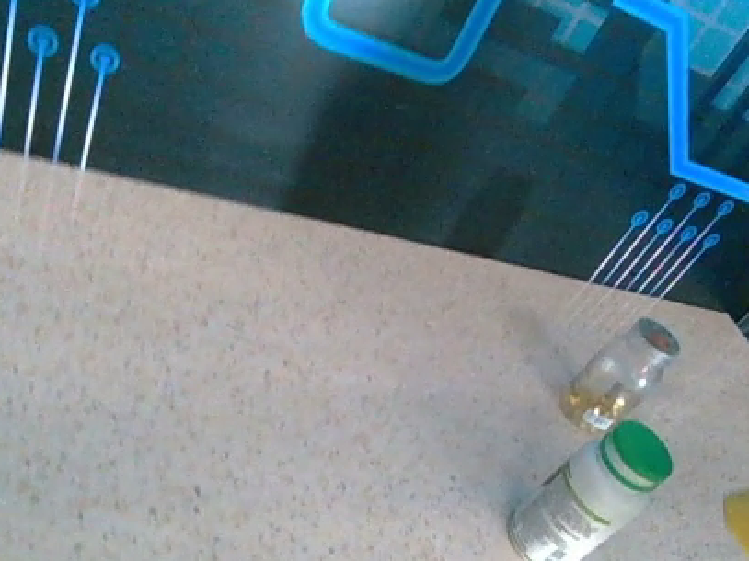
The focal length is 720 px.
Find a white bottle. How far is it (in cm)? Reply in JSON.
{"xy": [600, 488], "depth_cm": 40.5}
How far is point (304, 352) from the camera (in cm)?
49.1
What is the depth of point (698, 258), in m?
0.78
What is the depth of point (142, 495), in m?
0.36
